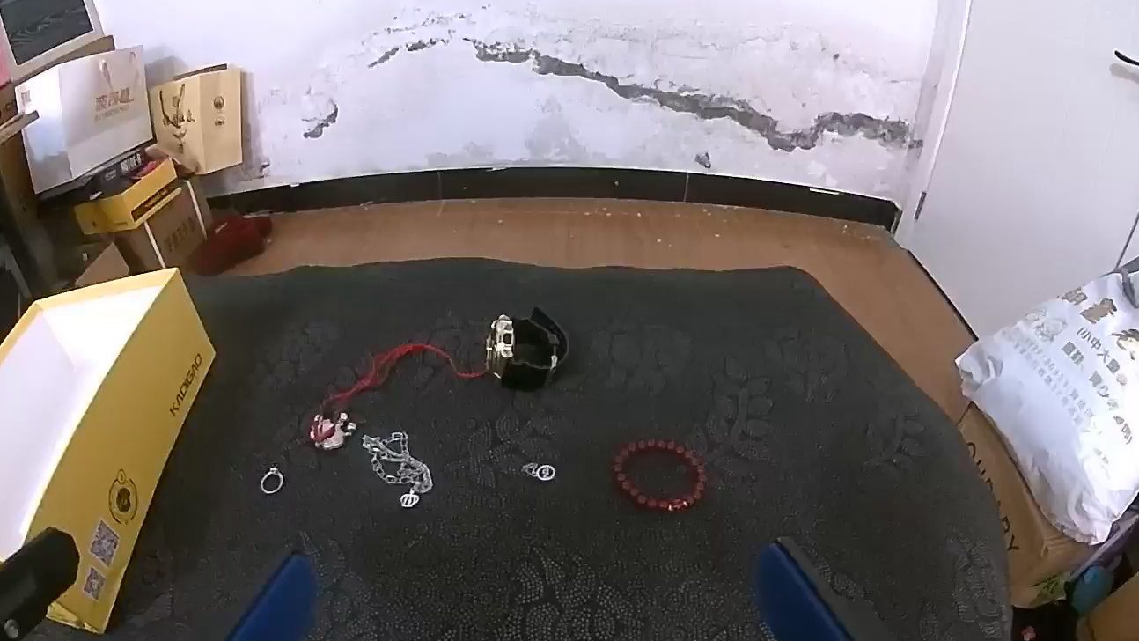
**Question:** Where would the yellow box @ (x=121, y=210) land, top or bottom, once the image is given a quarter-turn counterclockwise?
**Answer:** bottom

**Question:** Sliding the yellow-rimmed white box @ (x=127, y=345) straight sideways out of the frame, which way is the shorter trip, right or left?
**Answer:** left

